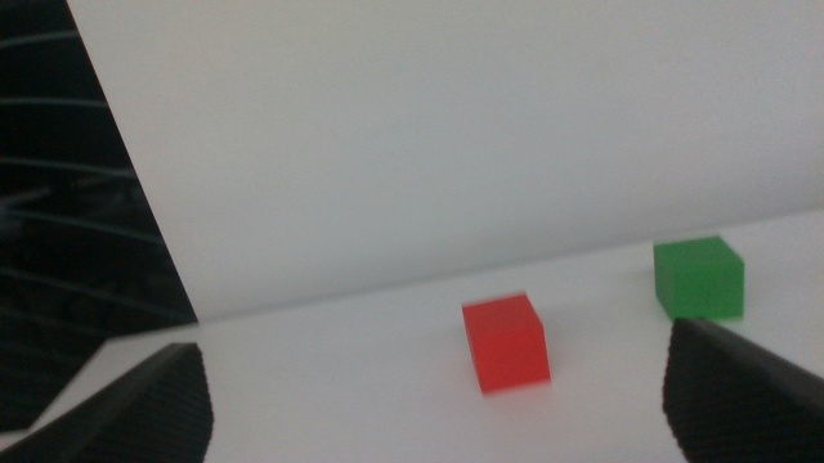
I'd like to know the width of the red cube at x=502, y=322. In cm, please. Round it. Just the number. 5
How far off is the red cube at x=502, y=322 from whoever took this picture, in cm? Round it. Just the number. 40
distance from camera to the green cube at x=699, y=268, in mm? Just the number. 427
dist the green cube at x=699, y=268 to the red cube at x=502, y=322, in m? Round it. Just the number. 0.15
